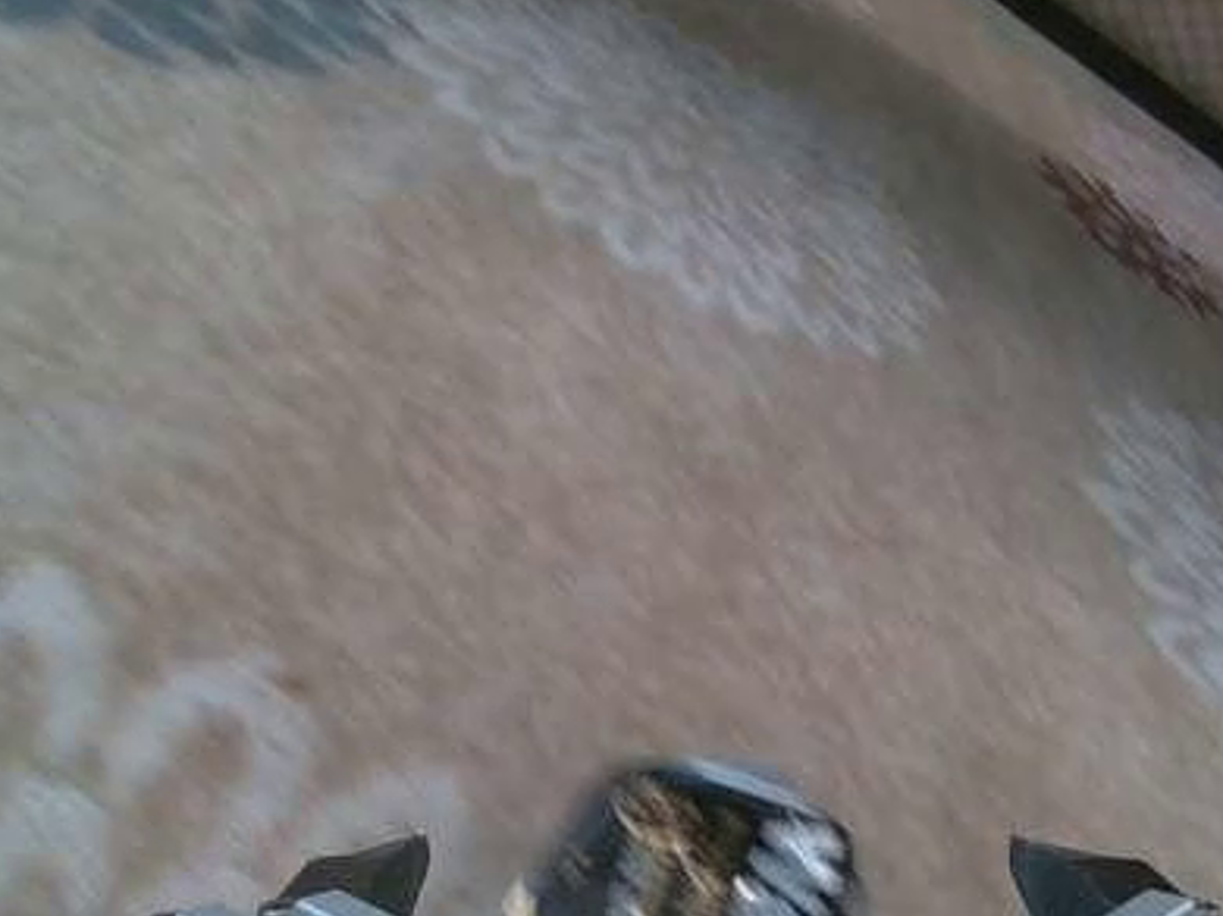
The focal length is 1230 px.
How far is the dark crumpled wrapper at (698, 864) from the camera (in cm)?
27.4
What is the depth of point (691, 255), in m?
0.552
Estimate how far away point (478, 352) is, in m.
0.413
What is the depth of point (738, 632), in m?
0.389
